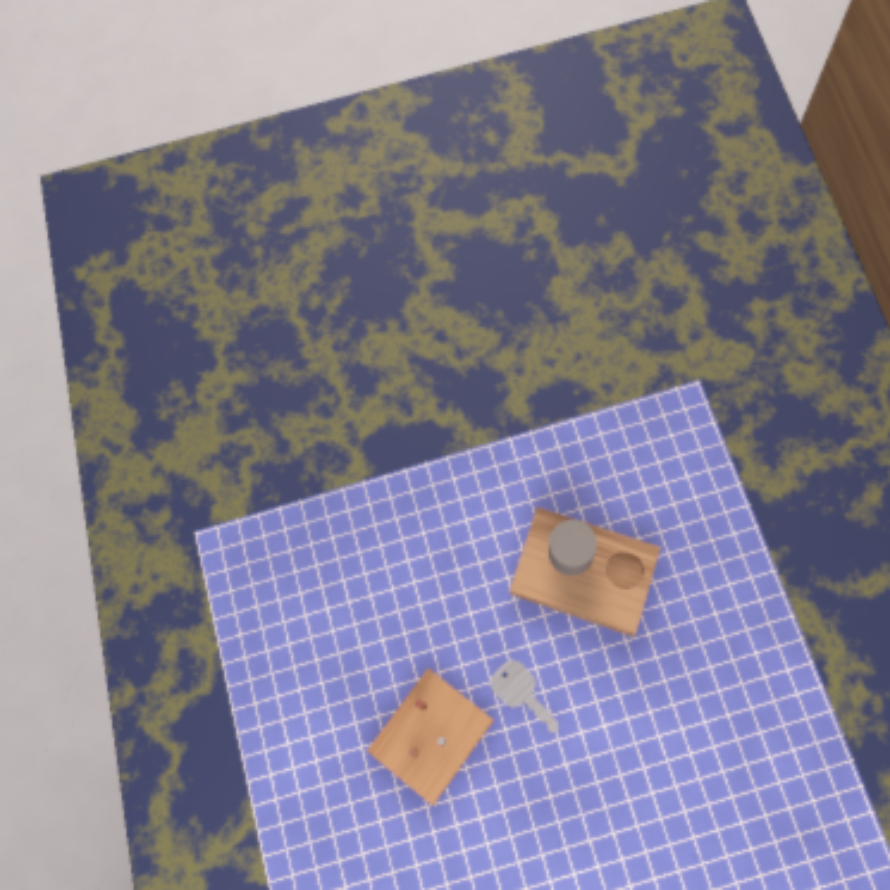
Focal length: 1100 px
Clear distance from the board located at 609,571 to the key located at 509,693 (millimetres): 41
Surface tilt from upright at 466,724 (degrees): 90
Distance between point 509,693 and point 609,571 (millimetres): 106
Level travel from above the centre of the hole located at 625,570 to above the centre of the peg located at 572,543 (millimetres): 38
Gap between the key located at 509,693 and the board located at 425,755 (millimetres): 13
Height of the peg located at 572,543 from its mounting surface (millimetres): 34
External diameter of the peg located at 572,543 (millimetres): 31
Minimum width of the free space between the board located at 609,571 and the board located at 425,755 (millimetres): 73
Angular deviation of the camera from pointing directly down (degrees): 17
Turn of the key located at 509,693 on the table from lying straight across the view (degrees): 47
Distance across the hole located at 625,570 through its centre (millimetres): 25
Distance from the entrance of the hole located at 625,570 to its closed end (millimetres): 7
